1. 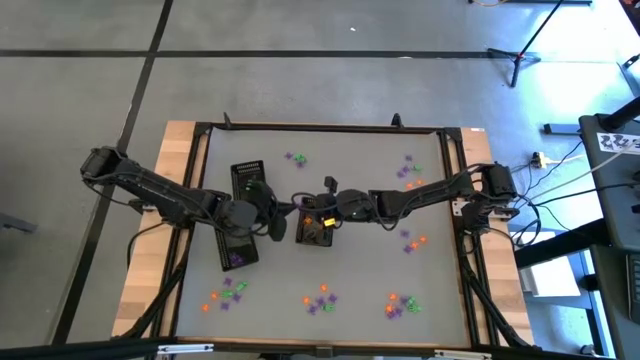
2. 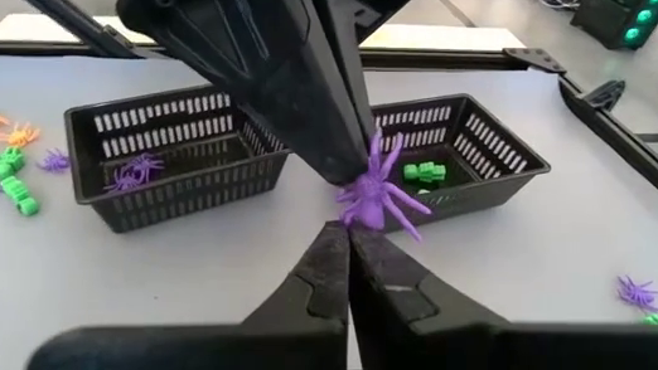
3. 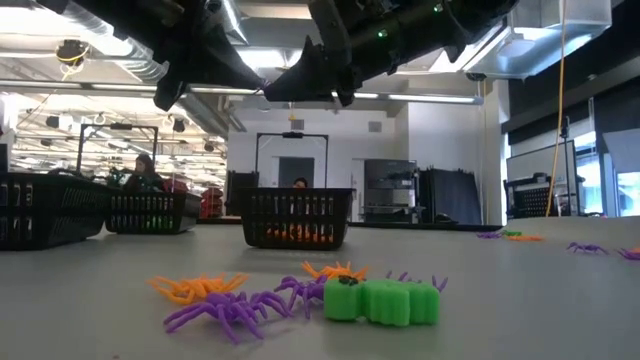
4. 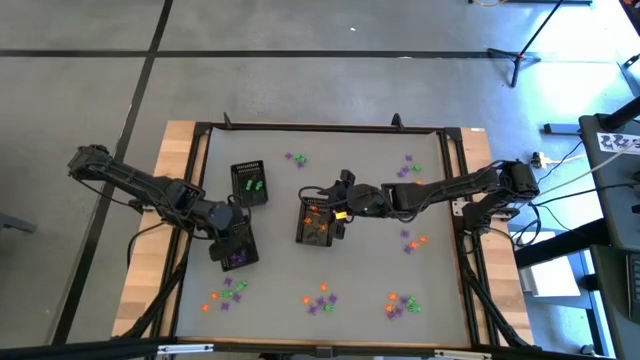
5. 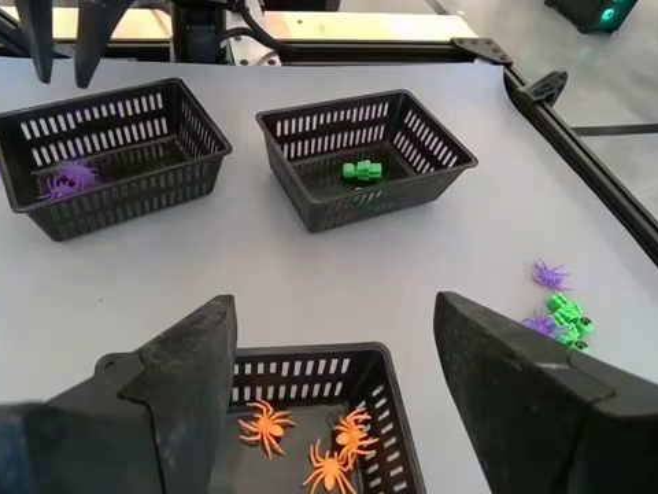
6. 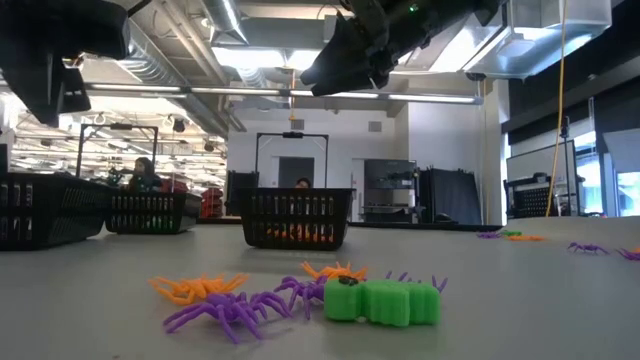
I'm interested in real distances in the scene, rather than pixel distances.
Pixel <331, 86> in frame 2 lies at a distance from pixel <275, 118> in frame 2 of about 0.8 inches.
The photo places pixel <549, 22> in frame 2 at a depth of 120.0 inches.
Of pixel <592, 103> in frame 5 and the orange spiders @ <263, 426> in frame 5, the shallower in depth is the orange spiders @ <263, 426> in frame 5.
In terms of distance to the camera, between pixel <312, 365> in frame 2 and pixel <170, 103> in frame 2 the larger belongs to pixel <170, 103> in frame 2.
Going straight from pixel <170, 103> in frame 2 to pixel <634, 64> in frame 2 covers 125.8 inches.
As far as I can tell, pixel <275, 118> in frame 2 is 4.6 inches from the camera.
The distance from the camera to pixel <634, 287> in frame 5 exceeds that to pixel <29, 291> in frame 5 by 3.8 inches.
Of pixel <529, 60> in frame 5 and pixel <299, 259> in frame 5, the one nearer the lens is pixel <299, 259> in frame 5.
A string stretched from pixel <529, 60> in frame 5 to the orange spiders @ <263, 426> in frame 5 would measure 114.3 inches.
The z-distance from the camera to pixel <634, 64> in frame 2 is 105.6 inches.
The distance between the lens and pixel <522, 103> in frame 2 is 19.5 inches.
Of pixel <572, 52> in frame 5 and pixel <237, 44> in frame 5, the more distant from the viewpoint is pixel <572, 52> in frame 5.
